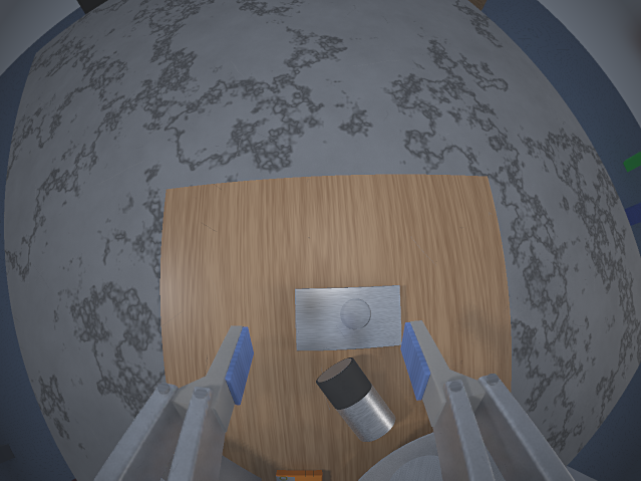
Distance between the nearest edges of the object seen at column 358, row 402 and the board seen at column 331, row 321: 0.6 cm
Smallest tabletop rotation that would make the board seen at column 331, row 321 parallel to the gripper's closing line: 0 degrees
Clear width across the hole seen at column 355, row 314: 2.4 cm
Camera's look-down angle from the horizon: 77 degrees
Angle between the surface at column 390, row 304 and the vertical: 90 degrees
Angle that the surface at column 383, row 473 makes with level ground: 39 degrees
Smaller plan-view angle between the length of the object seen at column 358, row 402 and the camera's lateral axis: 56 degrees
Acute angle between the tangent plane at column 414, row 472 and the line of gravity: 90 degrees
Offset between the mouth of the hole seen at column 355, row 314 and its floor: 0.4 cm
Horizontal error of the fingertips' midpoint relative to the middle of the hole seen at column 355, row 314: 2.8 cm
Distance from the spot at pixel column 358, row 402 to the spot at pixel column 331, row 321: 6.3 cm
